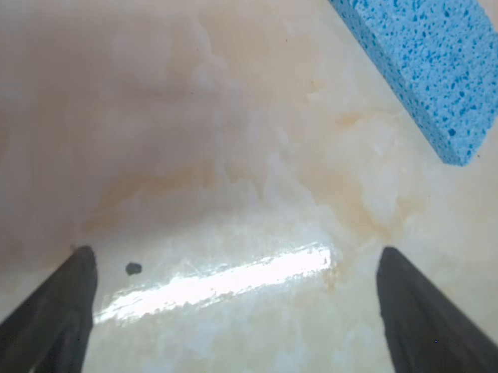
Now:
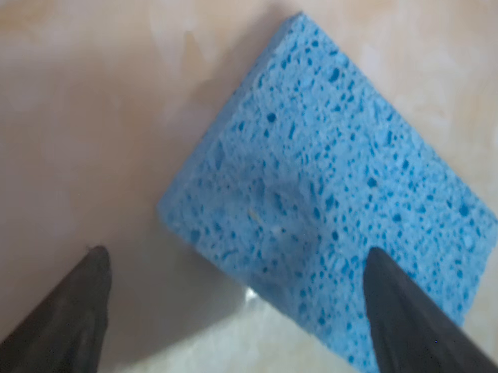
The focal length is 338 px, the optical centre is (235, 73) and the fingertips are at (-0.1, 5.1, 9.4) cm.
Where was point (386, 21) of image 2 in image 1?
out of view
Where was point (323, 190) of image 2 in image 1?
[420, 7]
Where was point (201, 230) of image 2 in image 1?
[358, 0]
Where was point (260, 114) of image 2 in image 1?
out of view
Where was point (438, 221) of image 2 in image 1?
[483, 54]
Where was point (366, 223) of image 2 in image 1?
[441, 35]
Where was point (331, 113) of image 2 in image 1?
out of view
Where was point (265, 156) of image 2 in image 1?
out of view
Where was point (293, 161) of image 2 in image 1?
out of view
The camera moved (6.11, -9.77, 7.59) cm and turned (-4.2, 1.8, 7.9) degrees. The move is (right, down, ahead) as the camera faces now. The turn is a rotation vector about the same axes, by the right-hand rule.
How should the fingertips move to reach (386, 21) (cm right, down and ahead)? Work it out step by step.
Match in image 1: out of view, so can't triangulate
Depth by eye ≈ 14.1 cm
Right of the camera = (x − centre x) × depth / focal length = (386 − 235) × 14.1 / 338 = 6.3 cm
Down from the camera = (y − centre y) × depth / focal length = (21 − 73) × 14.1 / 338 = -2.2 cm
Offset = (right, down, depth) − fingertips = (6.3, -2.2, 14.1) − (-0.1, 5.1, 9.4) = (6.4, -7.3, 4.7) cm
Between the fingers? no
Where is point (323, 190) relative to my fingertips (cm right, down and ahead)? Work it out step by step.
Match in image 1: (420, 7)
Lens distortion: small
Without the rotation = (420, 7) rotated by (4.2, -1.8, -7.9) degrees = (397, -42)
Shift in y = -42 − 190 = -232 px
Pixels from centre = -42 − 73 = -115 px
Depth = (focal length × move down − pixels from centre × move ahead) / shift = (338 × (-9.77) − (-115) × 7.59) / (-232) = (-3302.26 − (-872.85)) / (-232) = -2429.41 / (-232) = 10.5 cm
Right of the camera ≈ 2.7 cm
Down from the camera ≈ 3.4 cm
Offset = (right, down, depth) − fingertips = (2.7, 3.4, 10.5) − (-0.1, 5.1, 9.4) = (2.8, -1.7, 1.1) cm
Between the fingers? no
